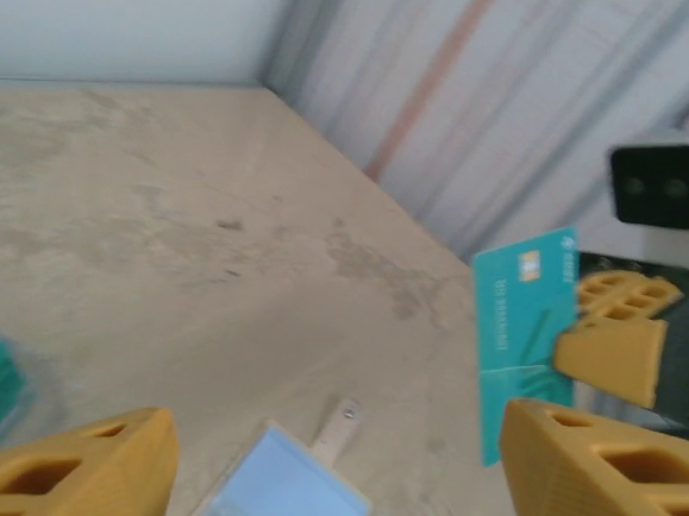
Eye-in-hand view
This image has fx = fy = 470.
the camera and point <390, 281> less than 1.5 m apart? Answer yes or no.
Yes.
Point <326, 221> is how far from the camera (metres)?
0.616 m.
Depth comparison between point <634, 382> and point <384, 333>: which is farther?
Point <384, 333>.
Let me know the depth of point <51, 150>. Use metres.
0.463 m.
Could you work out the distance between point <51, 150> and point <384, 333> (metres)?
0.399 m.
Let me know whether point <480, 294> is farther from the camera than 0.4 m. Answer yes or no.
No.
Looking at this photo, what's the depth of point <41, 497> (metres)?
0.059 m.
